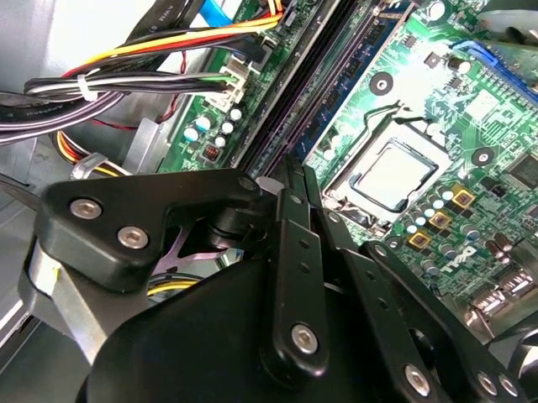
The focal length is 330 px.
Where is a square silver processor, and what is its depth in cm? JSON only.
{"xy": [397, 164], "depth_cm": 18.8}
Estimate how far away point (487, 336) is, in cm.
22.3
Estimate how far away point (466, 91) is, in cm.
17.1
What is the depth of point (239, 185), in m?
0.116
